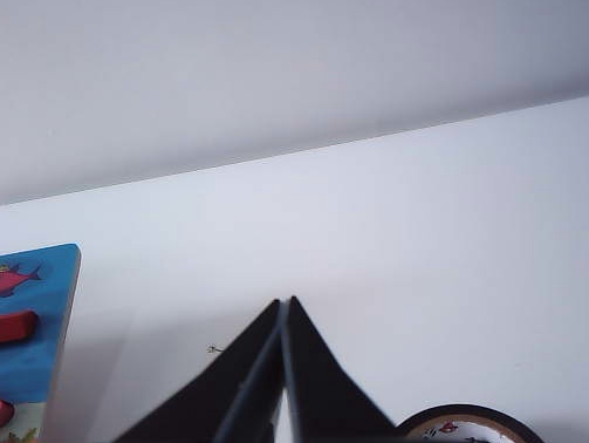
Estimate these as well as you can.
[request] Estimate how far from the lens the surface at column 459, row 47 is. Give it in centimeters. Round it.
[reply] 55cm.
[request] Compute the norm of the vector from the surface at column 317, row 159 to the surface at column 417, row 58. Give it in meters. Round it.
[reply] 0.15m.
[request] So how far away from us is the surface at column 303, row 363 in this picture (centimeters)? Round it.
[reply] 9cm.
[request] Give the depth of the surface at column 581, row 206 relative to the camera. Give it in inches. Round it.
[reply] 15in.
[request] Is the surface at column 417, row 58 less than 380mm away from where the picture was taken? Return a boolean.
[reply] False
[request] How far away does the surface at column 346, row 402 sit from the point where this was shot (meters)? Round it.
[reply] 0.07m.
